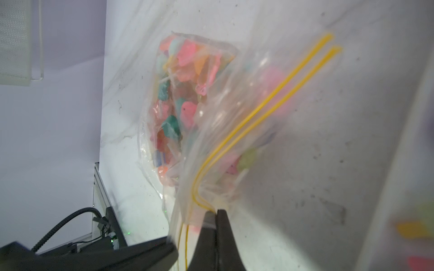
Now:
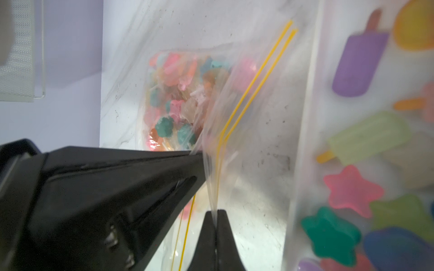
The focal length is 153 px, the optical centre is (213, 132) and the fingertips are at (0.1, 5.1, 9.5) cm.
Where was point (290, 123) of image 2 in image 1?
[351, 166]
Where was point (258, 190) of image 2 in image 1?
[292, 237]
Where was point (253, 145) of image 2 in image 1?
[291, 180]
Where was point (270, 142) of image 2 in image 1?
[317, 183]
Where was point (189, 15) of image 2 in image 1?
[213, 2]
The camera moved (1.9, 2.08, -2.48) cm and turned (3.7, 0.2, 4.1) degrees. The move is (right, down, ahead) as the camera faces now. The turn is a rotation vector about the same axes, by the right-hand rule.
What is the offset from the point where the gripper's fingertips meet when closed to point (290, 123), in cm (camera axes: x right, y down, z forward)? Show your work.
Same point in image 1: (351, 166)
Lens distortion: small
With the camera's turn undone = (351, 166) rotated by (-3.7, -0.2, -4.1) degrees = (354, 166)
Disparity in x = 354 - 290 = 64 px
Pixels from centre = 354 - 213 = 141 px
Depth = (focal length * move right - pixels from centre * move ahead) / disparity = (153 * 1.9 - 141 * (-2.48)) / 64 = (290.7 - (-349.68)) / 64 = 640.38 / 64 = 10.0 cm
Right of the camera = (x - centre x) * depth / focal length = (290 - 213) * 10.0 / 153 = 5.0 cm
Down from the camera = (y - centre y) * depth / focal length = (123 - 132) * 10.0 / 153 = -0.6 cm
From the fingertips = (right, down, depth) - fingertips = (5.0, -0.6, 10.0) - (0.1, 5.1, 9.5) = (4.9, -5.7, 0.5) cm
Would closing now pinch that exact spot? no
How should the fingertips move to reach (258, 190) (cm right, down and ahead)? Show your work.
Same point in image 1: (292, 237)
Lens distortion: small
With the camera's turn undone = (292, 237) rotated by (-3.7, -0.2, -4.1) degrees = (303, 246)
Disparity in y = 246 - 190 = 56 px
Pixels from centre = 246 - 132 = 114 px
Depth = (focal length * move down - pixels from centre * move ahead) / disparity = (153 * 2.08 - 114 * (-2.48)) / 56 = (318.24 - (-282.72)) / 56 = 600.96 / 56 = 10.7 cm
Right of the camera ≈ 3.1 cm
Down from the camera ≈ 3.8 cm
From the fingertips = (right, down, depth) - fingertips = (3.1, 3.8, 10.7) - (0.1, 5.1, 9.5) = (3.0, -1.3, 1.2) cm
Would closing now pinch that exact spot? no
